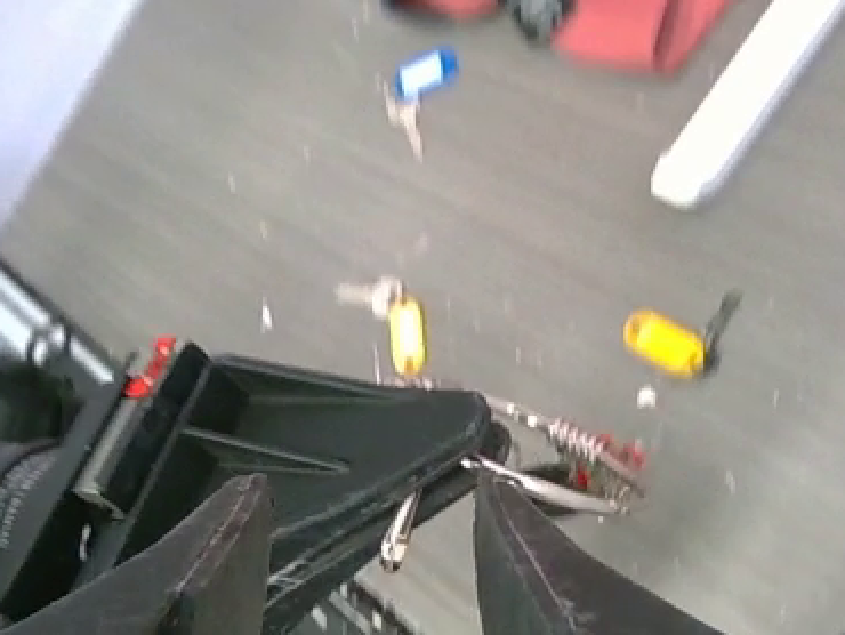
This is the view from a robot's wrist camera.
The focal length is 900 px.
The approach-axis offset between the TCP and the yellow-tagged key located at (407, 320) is 329 mm.
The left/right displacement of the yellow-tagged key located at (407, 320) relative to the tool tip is 18 mm right.
